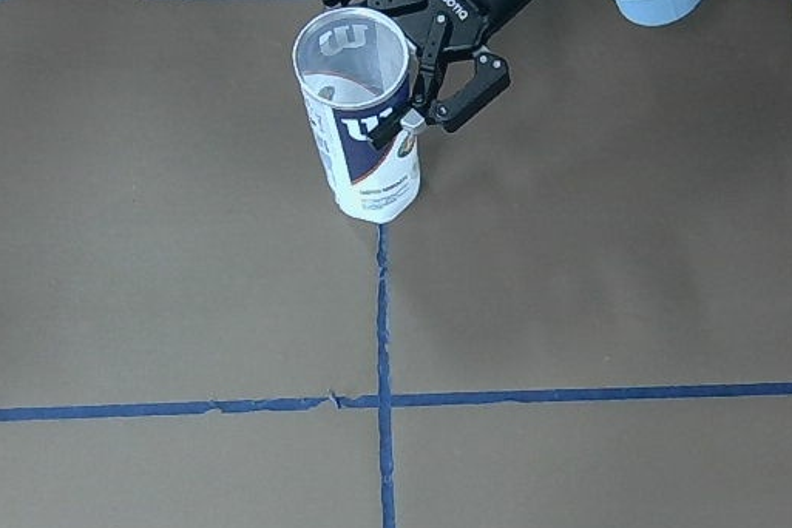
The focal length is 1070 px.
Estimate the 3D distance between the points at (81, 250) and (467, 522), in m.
0.39
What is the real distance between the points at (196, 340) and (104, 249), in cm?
11.5
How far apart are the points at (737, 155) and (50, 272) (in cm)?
59.0
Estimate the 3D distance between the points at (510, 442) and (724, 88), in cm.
38.9
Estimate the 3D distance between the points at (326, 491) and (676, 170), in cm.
40.6
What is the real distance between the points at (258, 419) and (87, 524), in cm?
14.5
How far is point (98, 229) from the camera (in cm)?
88.3
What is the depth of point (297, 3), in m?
0.98
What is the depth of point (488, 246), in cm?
89.2
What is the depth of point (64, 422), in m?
0.82
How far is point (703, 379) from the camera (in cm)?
85.3
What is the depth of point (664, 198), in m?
0.92
